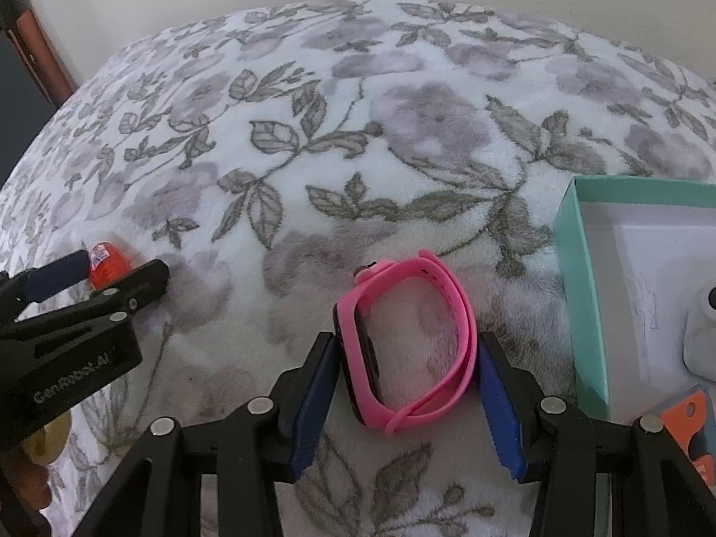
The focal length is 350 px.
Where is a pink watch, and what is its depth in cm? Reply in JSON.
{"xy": [375, 278], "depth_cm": 12.9}
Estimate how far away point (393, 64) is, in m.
0.218
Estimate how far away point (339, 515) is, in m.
0.095
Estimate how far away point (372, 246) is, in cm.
14.7
